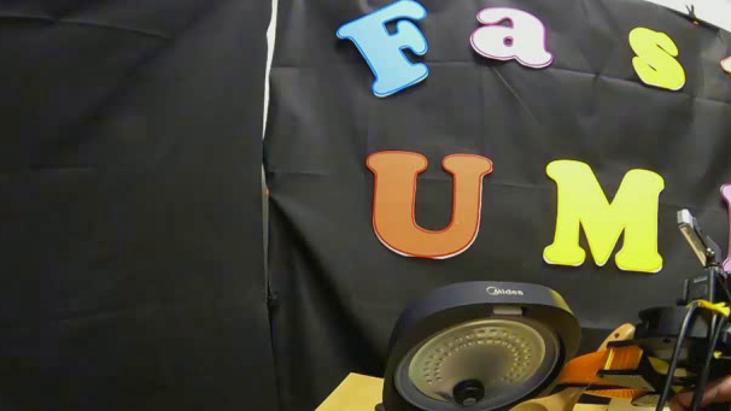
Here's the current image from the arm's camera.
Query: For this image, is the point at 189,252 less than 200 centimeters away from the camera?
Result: Yes.
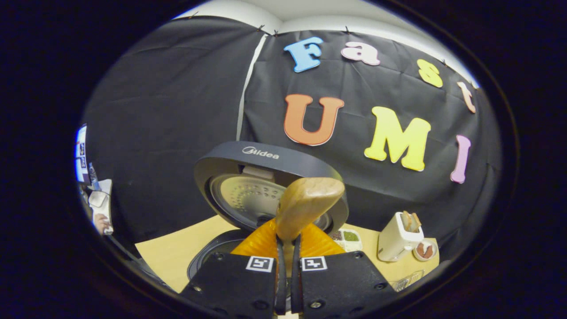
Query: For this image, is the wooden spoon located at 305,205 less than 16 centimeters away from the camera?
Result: Yes.
